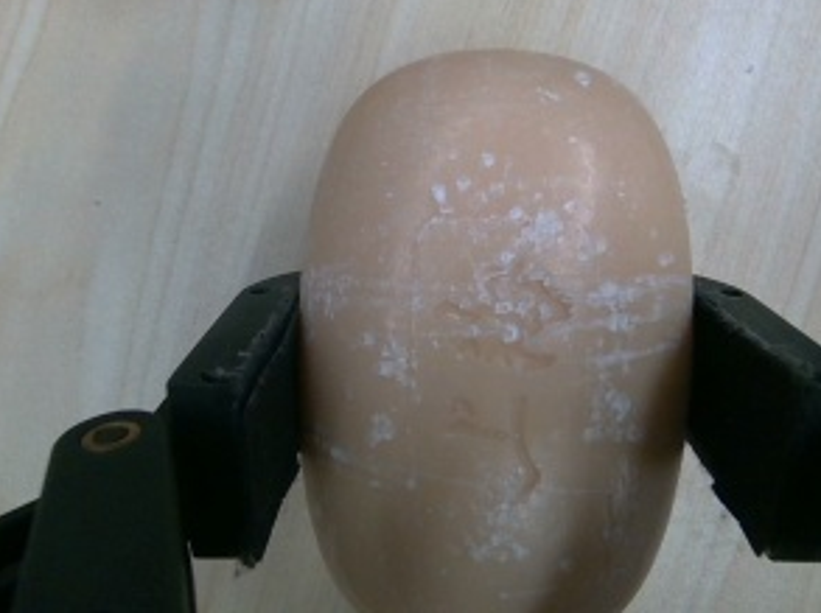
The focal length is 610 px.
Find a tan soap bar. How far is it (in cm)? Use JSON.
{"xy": [497, 270], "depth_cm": 7.3}
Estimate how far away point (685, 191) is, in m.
0.14
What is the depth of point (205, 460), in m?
0.07
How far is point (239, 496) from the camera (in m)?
0.07
